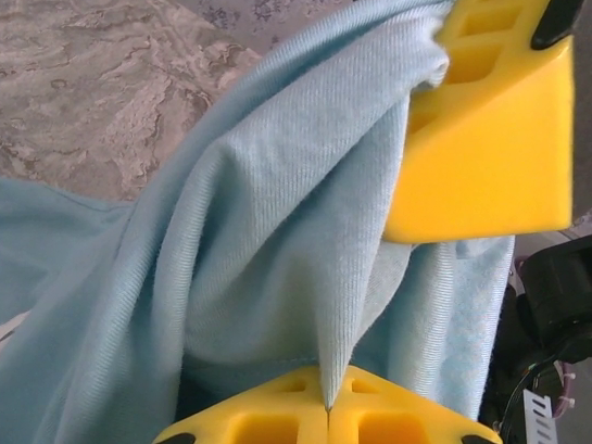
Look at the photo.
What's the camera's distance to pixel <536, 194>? Roughly 2.8 inches
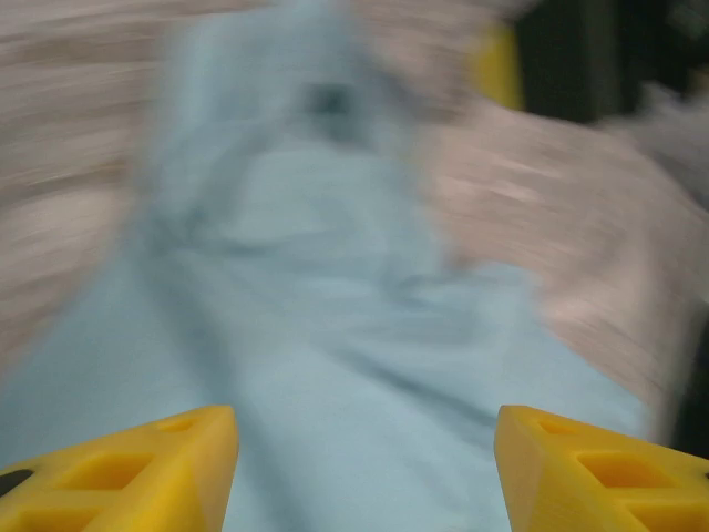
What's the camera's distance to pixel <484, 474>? Roughly 10.7 inches
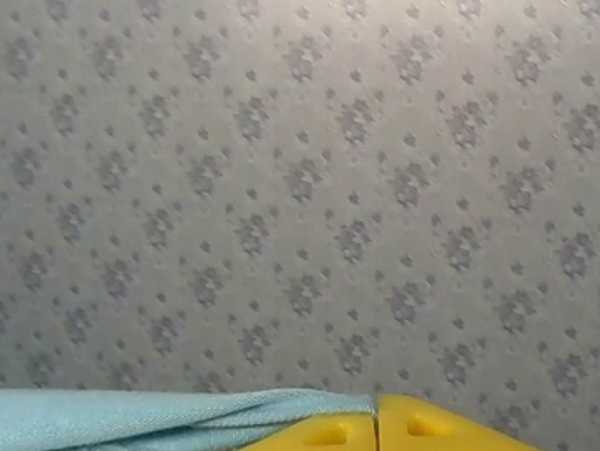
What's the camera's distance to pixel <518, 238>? Roughly 25.8 inches
